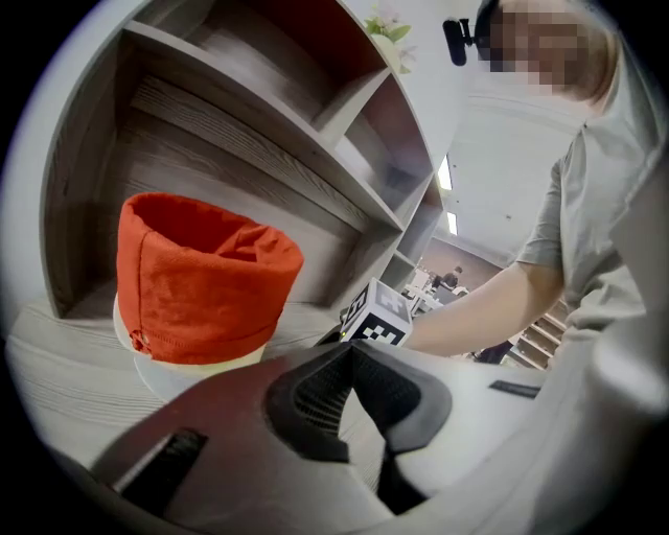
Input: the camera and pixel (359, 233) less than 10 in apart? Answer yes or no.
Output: no
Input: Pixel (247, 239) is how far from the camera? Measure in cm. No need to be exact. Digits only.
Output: 20
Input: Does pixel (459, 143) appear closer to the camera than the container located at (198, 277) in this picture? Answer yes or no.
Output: no
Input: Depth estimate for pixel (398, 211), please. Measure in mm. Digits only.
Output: 438
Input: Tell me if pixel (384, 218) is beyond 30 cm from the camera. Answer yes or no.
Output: yes
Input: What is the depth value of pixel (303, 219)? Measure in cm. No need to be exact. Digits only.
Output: 36
